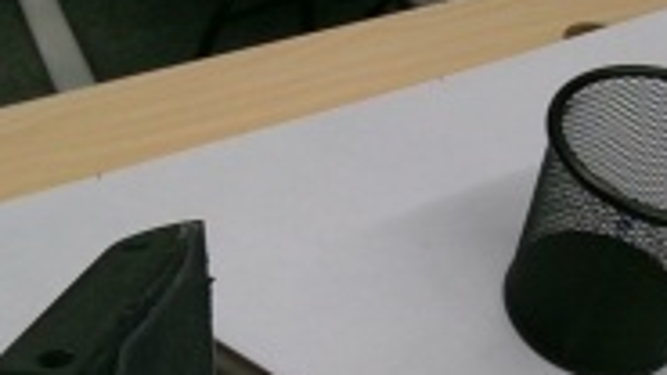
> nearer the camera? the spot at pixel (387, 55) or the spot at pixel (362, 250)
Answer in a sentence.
The spot at pixel (362, 250) is nearer.
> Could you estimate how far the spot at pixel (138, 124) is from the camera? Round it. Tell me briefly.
Close to 18 in.
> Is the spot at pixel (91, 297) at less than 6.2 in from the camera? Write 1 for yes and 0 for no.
1
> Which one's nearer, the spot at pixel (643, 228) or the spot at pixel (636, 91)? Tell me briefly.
The spot at pixel (643, 228), I think.
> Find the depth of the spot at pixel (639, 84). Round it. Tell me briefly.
Close to 12 in.
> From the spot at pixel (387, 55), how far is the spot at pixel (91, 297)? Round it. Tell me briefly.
Roughly 18 in in a straight line.
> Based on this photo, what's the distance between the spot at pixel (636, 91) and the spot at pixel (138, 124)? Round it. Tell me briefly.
Straight line: 11 in.
